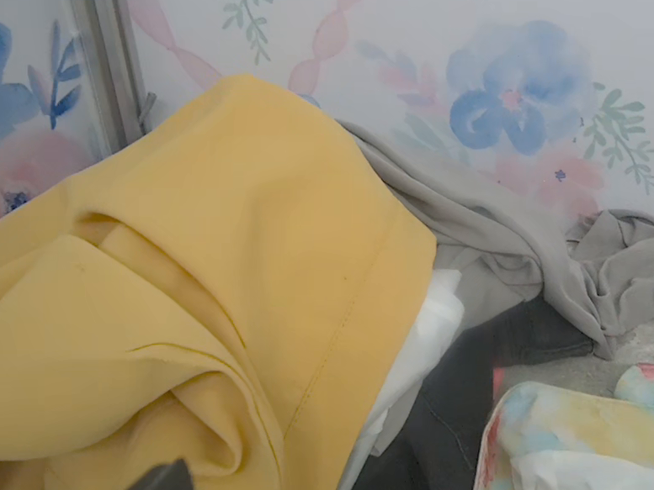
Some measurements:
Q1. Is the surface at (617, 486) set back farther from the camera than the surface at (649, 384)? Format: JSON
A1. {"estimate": false}

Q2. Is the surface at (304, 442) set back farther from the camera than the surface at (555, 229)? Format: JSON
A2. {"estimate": false}

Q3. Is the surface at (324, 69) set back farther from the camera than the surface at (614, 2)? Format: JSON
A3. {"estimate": true}

